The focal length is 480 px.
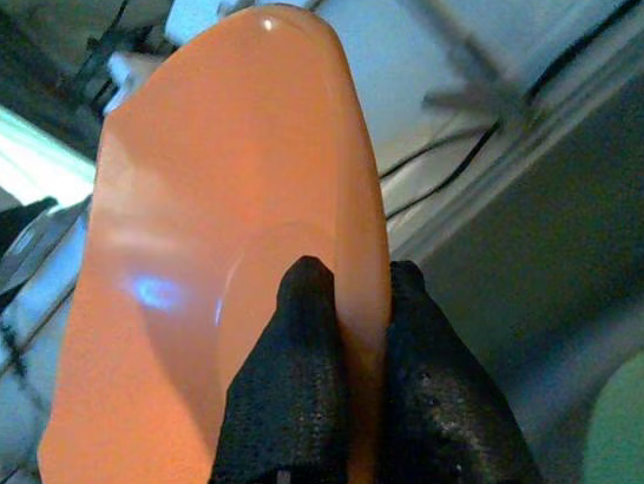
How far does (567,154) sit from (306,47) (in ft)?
1.027

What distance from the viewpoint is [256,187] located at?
0.554 ft

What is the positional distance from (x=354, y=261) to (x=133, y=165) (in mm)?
149

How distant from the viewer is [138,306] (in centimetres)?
20.5

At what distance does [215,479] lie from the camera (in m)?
0.057

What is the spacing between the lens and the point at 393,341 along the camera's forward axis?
0.069 metres

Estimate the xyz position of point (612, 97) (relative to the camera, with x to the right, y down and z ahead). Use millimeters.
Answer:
(212, -105, 344)

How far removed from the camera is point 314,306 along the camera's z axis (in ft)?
0.246

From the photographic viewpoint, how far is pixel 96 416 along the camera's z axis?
0.651ft

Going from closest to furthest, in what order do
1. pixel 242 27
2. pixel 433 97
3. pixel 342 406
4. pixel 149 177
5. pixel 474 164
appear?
pixel 342 406, pixel 242 27, pixel 149 177, pixel 433 97, pixel 474 164

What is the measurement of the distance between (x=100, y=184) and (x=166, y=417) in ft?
0.336

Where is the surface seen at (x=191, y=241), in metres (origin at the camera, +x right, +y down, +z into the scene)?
(-0.053, 0.000, 0.190)

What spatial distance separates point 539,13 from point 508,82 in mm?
115

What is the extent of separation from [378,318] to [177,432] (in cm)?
14.7

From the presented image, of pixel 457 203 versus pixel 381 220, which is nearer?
pixel 381 220

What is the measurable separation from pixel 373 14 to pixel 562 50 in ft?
0.557

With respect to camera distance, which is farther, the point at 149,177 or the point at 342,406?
the point at 149,177

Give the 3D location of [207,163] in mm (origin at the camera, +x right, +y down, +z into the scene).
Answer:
(-43, -29, 177)

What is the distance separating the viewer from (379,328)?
7.2cm

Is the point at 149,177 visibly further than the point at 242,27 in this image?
Yes

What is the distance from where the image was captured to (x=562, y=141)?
35.8 cm

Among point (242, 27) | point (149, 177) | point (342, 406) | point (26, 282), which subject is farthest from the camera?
point (26, 282)

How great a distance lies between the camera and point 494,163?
0.396m
